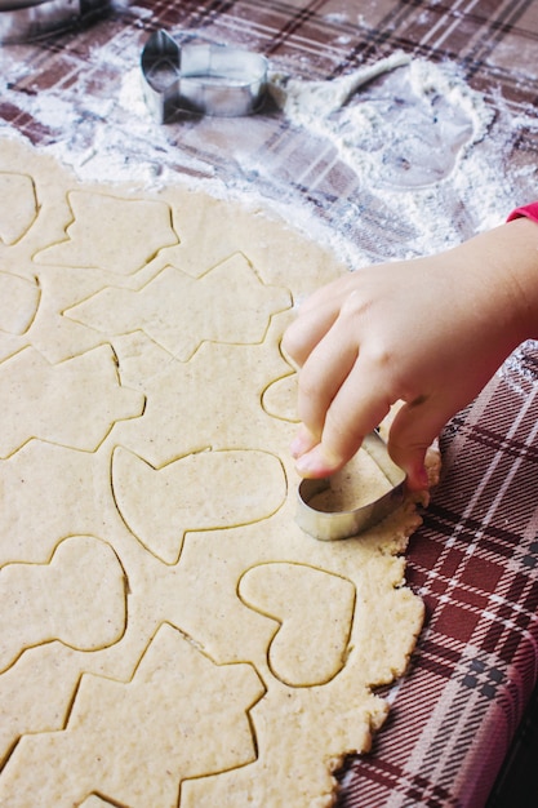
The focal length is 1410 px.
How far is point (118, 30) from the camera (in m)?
0.68
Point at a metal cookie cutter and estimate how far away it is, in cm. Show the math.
Position in the image: (201, 78)
Opposite edges: (142, 71), (266, 85)
Size in pixels = √((266 − 142)² + (85 − 71)²) = 125 px
Real size ≈ 5.7 cm
Depth = focal length × real size / size in pixels = 1410 × 5.7 / 125 = 64.3 cm
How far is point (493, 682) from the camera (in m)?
0.47
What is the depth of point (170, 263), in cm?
57.2
